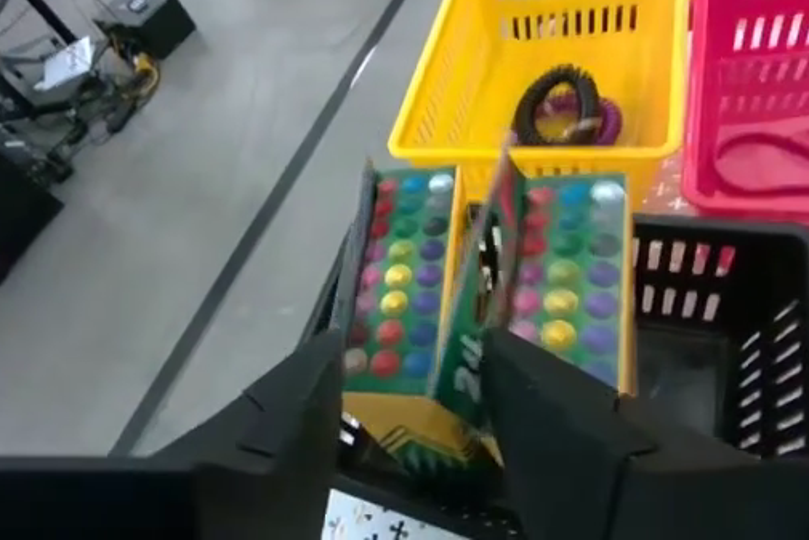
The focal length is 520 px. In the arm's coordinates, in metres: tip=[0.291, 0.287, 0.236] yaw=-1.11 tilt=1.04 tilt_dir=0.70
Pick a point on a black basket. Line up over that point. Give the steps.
Black basket: pixel (748, 340)
Spot straight below the gripper: (428, 363)
Offset right in the image ≈ 0.093 m
Offset up in the image ≈ 0.037 m
Image right, in the arm's axes = (cos(yaw), sin(yaw)) = (cos(-1.11), sin(-1.11)) = (0.445, -0.896)
Image up, in the arm's axes = (-sin(yaw), cos(yaw)) = (0.896, 0.445)
Move = offset right × image right + offset up × image up = 0.093 × (0.445, -0.896) + 0.037 × (0.896, 0.445) = (0.075, -0.067) m
Target = tip + move = (0.291, 0.287) + (0.075, -0.067) = (0.366, 0.220) m
Length of the move = √(0.075² + (-0.067)²) = 0.101 m
Lined up before the move (within 0.02 m)? 0.101 ≥ 0.02, so no
